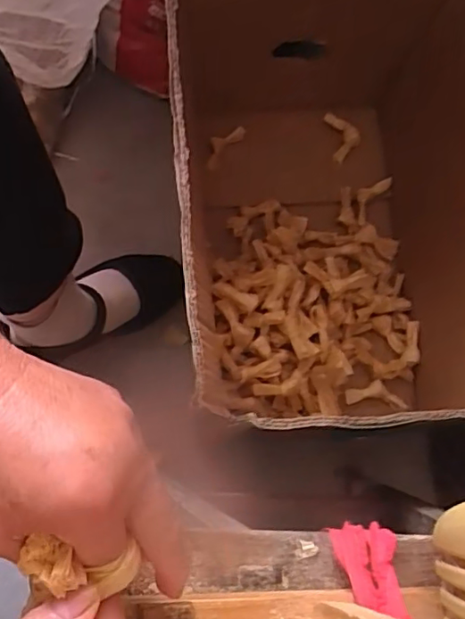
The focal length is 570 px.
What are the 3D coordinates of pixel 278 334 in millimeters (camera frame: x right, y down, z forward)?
(48, 31, 640)

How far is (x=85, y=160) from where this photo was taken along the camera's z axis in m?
0.755

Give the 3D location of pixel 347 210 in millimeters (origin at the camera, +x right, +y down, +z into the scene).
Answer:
(141, -119, 767)

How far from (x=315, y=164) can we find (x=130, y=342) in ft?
1.084

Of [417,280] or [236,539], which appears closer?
[236,539]

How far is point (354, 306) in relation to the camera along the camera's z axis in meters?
0.697

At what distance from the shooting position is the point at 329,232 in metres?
0.765

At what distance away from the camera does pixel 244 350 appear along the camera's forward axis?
25.10 inches

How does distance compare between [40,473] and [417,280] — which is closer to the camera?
[40,473]

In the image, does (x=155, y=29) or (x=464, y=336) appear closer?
(x=464, y=336)

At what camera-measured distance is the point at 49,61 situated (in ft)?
1.793

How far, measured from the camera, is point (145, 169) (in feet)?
2.542

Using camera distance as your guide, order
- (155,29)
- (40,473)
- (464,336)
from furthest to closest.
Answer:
(155,29), (464,336), (40,473)

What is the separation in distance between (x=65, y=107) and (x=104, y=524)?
0.685m

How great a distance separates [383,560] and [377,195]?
55.8 cm

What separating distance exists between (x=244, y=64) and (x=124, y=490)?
2.096 ft

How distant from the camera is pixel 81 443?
193 mm

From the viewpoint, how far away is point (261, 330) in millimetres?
630

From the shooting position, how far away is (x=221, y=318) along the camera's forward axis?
632 millimetres

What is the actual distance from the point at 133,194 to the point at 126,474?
1.990 ft

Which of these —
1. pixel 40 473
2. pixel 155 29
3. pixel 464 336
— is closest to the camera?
pixel 40 473

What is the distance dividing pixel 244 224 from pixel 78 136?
24.7 cm

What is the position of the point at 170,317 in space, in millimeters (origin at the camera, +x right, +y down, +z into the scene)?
(-79, 12, 706)
